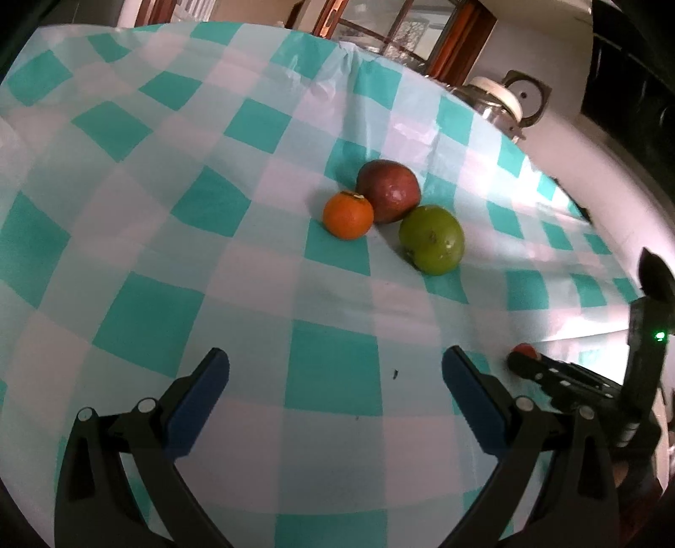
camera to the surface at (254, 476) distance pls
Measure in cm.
8.8 cm
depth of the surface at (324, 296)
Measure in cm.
17.8 cm
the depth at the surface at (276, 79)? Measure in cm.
21.8 cm
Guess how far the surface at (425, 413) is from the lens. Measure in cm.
14.1 cm
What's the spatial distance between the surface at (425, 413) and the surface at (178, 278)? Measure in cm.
17.7 cm
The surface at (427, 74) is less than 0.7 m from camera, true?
nope
